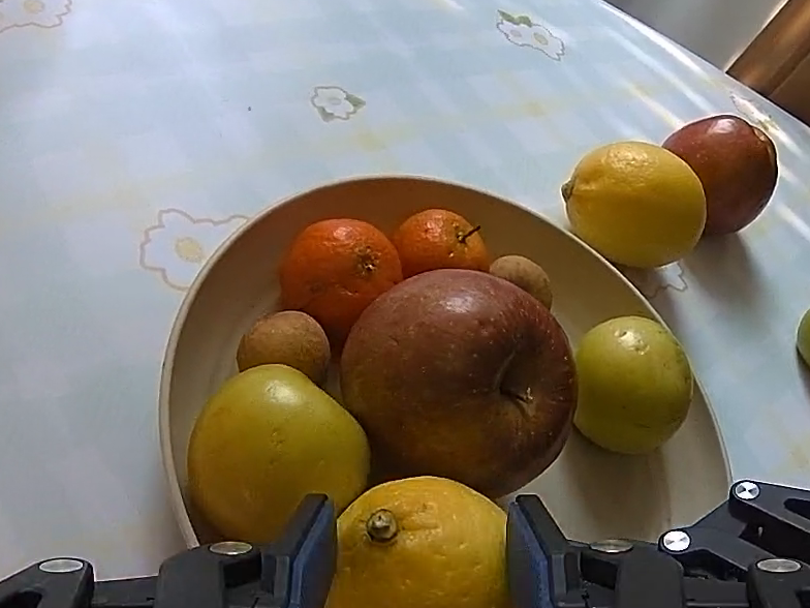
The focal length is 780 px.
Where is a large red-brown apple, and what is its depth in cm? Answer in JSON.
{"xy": [458, 370], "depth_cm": 18.8}
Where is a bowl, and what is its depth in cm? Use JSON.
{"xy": [595, 491], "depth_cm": 26.7}
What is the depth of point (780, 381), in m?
0.358
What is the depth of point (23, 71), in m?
0.264
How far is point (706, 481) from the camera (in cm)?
26.5
